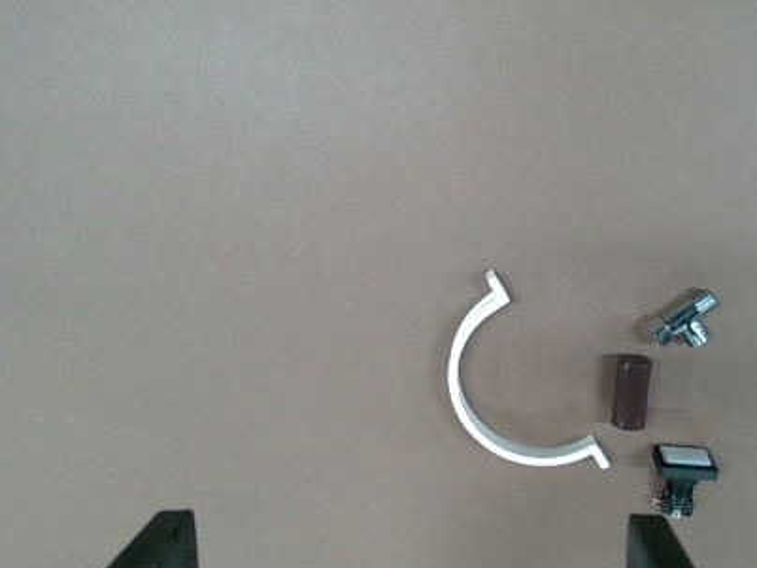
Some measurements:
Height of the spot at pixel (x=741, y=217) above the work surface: 0cm
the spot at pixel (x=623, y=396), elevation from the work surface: 2cm
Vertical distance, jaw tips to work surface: 47cm
